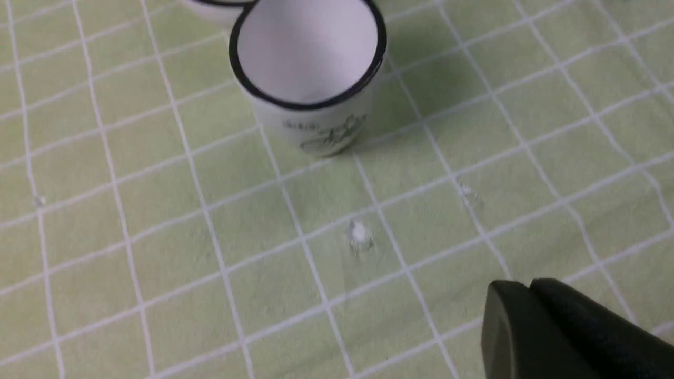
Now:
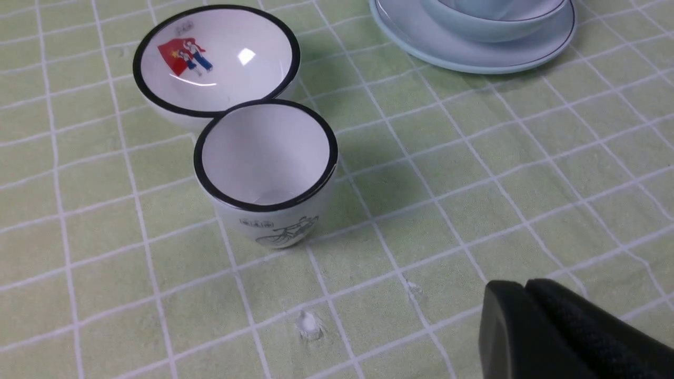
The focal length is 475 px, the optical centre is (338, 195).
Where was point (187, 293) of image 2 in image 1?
[234, 205]
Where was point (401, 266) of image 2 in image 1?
[455, 170]
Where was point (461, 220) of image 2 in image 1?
[521, 117]
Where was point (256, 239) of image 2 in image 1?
[300, 145]
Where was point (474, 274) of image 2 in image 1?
[535, 176]
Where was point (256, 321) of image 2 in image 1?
[304, 232]
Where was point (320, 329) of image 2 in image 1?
[370, 239]
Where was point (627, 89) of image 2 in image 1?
out of view
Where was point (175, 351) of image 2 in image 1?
[226, 264]
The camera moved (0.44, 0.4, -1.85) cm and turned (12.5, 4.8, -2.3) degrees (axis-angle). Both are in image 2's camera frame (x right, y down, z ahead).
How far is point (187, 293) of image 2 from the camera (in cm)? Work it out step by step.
Match in image 1: (234, 205)
Lens distortion: small
Without the rotation = (234, 205) rotated by (-12.5, -4.8, 2.3) degrees = (185, 307)
Shift in y = 307 − 293 = 14 px
Pixels from centre = 307 − 195 = 112 px
Depth = (focal length × move down − pixels from centre × move ahead) ÷ shift = (475 × 0.4 − 112 × (-1.85)) ÷ 14 = (190 − (-207.2)) ÷ 14 = 397.2 ÷ 14 = 28.4 cm
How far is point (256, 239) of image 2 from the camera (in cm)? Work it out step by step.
Match in image 1: (300, 145)
Lens distortion: small
Without the rotation = (300, 145) rotated by (-12.5, -4.8, 2.3) degrees = (259, 247)
Shift in y = 247 − 239 = 8 px, too small to triangulate
Depth by eye ≈ 26.8 cm
